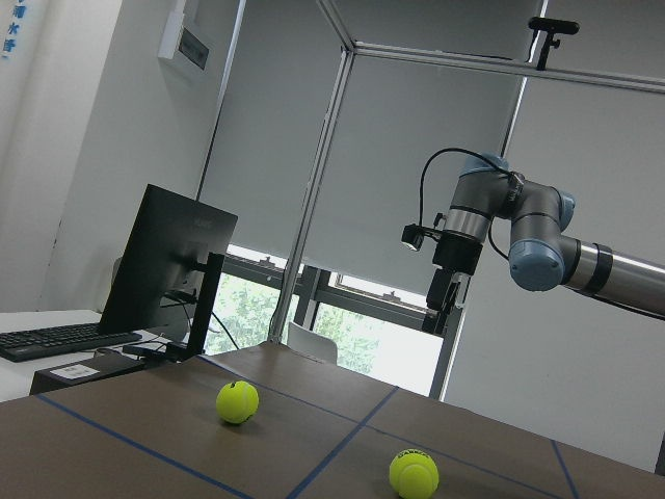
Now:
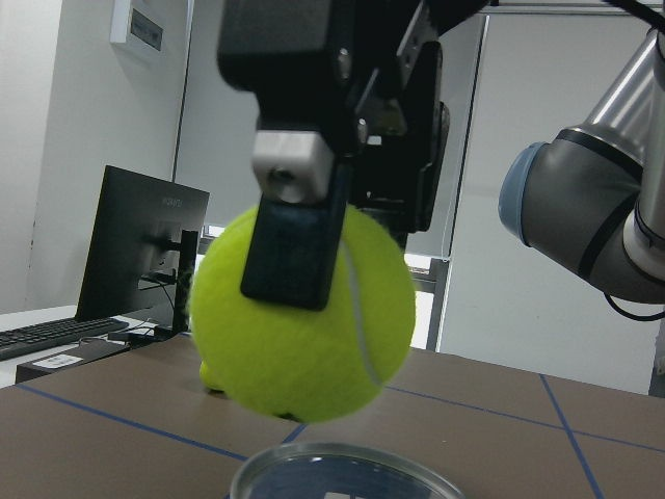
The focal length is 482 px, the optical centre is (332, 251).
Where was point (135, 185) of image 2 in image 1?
[171, 205]
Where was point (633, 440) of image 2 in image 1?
out of view
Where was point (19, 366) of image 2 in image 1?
[37, 373]
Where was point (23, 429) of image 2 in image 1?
[41, 445]
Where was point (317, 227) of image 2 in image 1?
moved
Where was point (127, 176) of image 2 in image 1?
[166, 195]
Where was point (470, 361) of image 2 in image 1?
[480, 418]
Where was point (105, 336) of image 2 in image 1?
[119, 347]
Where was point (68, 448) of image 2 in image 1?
[84, 471]
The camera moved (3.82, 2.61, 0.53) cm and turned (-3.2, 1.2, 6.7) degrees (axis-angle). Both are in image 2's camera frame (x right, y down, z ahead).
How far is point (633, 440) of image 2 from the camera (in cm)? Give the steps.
In image 1: out of view, so can't triangulate
Depth by eye ~ 84.1 cm
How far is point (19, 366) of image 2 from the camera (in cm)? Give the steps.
In image 1: (37, 373)
Lens distortion: small
Corrected for the turn = (37, 373) rotated by (3.2, -1.2, -6.7) degrees = (42, 380)
Disparity in x = 42 - 19 = 23 px
Pixels from centre = 42 - 332 = -290 px
Depth = (focal length * move right - pixels from centre * move ahead) / disparity = (482 * 3.82 - (-290) * 0.53) / 23 = (1841.24 - (-153.7)) / 23 = 1994.94 / 23 = 86.7 cm
